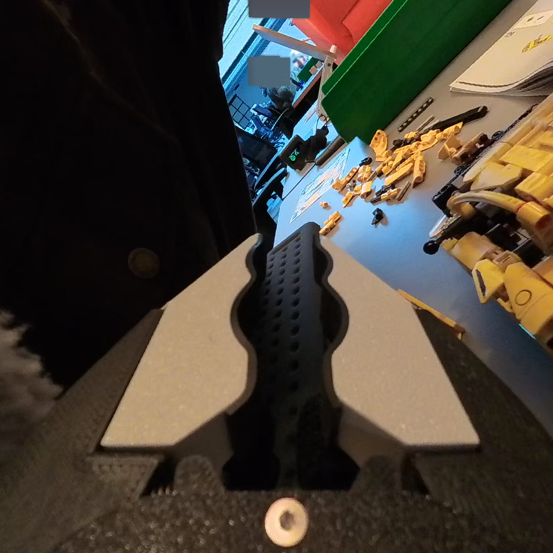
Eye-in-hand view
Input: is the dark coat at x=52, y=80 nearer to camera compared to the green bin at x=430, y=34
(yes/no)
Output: Yes
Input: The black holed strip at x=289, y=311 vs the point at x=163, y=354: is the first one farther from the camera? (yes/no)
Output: Yes
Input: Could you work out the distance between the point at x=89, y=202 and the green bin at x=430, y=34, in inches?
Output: 20.0 inches
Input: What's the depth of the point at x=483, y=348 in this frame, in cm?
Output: 17.6 centimeters
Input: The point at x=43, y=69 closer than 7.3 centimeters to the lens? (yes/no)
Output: No
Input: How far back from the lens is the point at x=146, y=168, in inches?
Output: 7.8 inches
